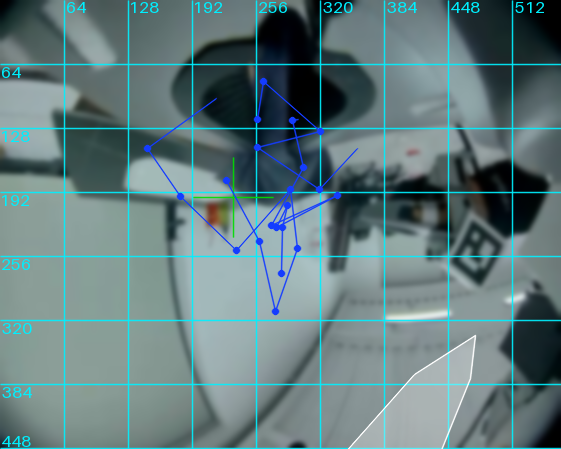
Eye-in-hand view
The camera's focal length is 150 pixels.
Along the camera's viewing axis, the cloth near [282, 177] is 0.3 feet out.
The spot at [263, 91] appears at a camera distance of 0.3 feet.
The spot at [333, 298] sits 9.4 feet from the camera.
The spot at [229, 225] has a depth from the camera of 2.6 feet.
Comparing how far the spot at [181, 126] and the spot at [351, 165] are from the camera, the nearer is the spot at [181, 126].
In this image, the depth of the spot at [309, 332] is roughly 5.9 feet.
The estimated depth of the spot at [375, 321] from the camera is 8.0 feet.
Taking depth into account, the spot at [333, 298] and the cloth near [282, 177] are 11.1 feet apart.
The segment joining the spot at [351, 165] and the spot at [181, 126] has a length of 7.8 feet.
